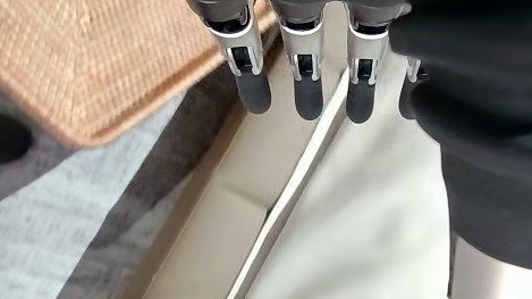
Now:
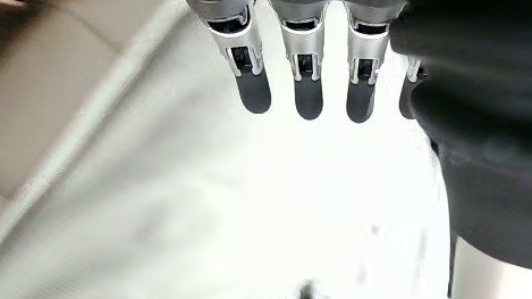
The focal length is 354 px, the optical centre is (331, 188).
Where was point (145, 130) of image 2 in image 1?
[371, 135]
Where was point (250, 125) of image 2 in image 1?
hidden
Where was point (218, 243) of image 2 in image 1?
hidden
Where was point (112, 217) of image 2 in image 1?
[354, 222]
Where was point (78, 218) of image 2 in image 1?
[325, 224]
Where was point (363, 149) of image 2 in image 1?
out of view
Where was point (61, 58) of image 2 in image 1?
hidden
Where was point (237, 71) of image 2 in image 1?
on the gripper
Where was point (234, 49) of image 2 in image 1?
on the gripper
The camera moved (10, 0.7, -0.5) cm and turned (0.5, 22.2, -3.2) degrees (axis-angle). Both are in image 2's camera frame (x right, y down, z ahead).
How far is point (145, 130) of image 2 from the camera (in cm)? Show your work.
In image 1: (371, 135)
Lens distortion: small
Corrected for the turn = (371, 135) rotated by (-0.5, -22.2, 3.2) degrees = (234, 135)
Shift in x = 234 - 145 = 89 px
Pixels from centre = 234 - 331 = -97 px
Depth = (focal length · move right - pixels from centre · move ahead) / shift = (354 · 10 - (-97) · (-0.5)) / 89 = (3540 - 48.5) / 89 = 3491.5 / 89 = 39.2 cm
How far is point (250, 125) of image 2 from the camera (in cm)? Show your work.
In image 1: hidden, so can't triangulate
Depth by eye ≈ 43.2 cm
